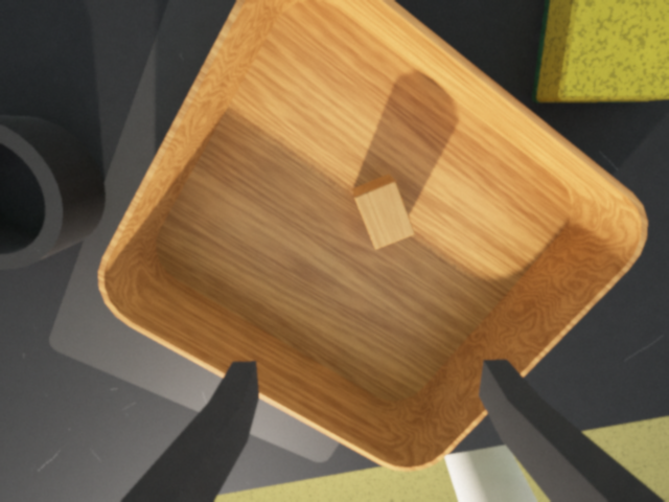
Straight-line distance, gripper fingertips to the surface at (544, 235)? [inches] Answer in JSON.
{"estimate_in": 9.3}
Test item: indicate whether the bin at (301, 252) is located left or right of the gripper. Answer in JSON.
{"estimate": "left"}
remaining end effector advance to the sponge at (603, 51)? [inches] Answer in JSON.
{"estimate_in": 6.1}
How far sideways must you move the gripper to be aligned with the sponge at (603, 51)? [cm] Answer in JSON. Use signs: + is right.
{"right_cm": 14.6}
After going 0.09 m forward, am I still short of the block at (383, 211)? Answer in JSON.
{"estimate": true}
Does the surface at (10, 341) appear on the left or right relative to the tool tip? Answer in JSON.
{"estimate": "left"}
